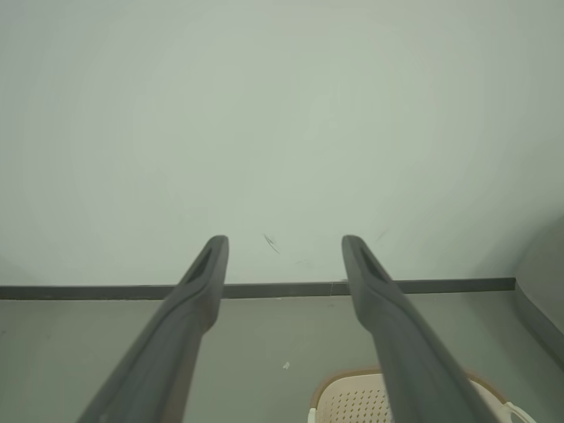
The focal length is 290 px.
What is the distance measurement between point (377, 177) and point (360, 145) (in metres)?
0.08

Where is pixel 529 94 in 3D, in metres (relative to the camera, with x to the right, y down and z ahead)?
(0.444, -0.209, 0.476)

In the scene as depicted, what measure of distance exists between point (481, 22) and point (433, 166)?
0.25 meters

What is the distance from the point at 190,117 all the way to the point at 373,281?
490mm

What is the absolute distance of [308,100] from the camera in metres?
0.48

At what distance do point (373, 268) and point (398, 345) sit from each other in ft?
0.08

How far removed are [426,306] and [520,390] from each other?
0.754 ft

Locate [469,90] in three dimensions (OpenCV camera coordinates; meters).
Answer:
(0.326, -0.211, 0.473)

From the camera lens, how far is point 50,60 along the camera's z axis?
441 mm

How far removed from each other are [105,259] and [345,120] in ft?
2.00

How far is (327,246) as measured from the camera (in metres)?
0.66

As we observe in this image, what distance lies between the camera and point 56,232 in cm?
61.8

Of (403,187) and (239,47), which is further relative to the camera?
(403,187)

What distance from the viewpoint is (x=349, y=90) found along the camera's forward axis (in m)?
0.47

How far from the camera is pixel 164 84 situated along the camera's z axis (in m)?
0.47

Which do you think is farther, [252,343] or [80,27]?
[252,343]

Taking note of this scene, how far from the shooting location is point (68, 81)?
0.46 m

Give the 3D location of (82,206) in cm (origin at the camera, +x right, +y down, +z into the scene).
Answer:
(-40.9, -1.0, 58.6)

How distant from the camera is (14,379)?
51.2cm

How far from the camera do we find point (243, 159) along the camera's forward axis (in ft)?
1.77

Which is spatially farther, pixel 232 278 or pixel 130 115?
pixel 232 278
